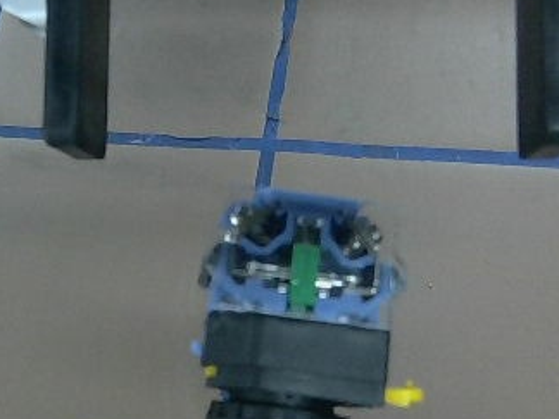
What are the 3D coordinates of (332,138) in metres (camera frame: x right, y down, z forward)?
(0.035, -0.047, 0.544)

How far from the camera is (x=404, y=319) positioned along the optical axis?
0.48 m

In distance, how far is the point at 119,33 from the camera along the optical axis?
0.60 metres

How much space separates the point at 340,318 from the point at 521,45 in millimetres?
63

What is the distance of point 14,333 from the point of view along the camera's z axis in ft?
1.61

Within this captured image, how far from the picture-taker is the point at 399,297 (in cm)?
48.6

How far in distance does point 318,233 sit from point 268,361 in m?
0.03

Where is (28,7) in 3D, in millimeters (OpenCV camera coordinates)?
(-48, -39, 151)

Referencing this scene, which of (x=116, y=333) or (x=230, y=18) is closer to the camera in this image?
(x=116, y=333)

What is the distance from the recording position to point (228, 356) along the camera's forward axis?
136mm

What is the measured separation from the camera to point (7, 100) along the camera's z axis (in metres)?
0.58

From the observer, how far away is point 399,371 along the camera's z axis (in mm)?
464

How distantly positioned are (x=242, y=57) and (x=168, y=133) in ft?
0.27

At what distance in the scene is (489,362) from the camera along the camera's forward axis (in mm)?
464

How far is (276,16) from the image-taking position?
599 millimetres

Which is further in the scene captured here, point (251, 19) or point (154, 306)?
point (251, 19)

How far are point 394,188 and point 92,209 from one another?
0.656ft

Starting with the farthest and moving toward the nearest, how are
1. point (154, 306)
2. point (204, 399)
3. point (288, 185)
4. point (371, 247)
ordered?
1. point (288, 185)
2. point (154, 306)
3. point (204, 399)
4. point (371, 247)

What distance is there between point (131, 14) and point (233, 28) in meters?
0.08

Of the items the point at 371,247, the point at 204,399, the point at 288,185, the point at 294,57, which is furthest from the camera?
the point at 294,57

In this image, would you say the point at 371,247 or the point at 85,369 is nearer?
the point at 371,247

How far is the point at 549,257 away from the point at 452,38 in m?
0.17

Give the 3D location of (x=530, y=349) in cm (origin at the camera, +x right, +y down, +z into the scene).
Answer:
(14.0, 7.9, 46.7)
